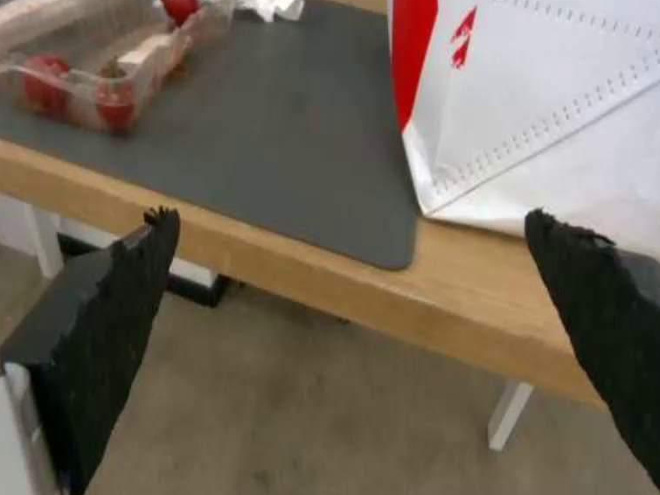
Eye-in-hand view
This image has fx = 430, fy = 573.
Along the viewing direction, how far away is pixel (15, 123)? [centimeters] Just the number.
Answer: 25.4
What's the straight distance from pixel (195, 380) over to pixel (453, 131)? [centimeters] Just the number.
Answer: 95.7
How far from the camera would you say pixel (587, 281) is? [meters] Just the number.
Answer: 0.102
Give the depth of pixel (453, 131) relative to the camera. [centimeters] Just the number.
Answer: 23.1
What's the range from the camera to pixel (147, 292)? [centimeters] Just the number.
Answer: 10.9
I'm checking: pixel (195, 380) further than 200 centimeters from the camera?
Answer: no
